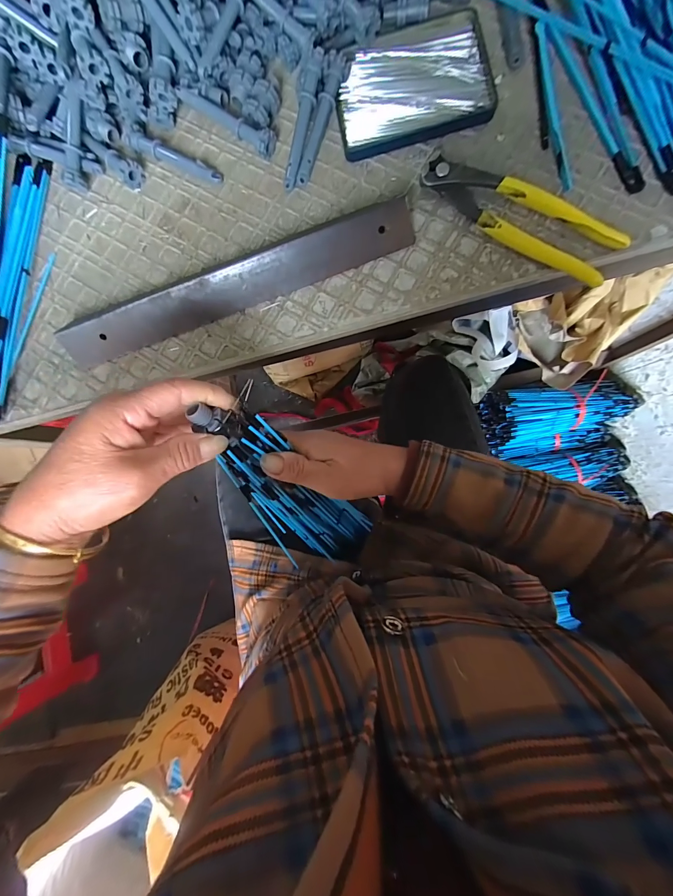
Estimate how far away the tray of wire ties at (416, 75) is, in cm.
29.7
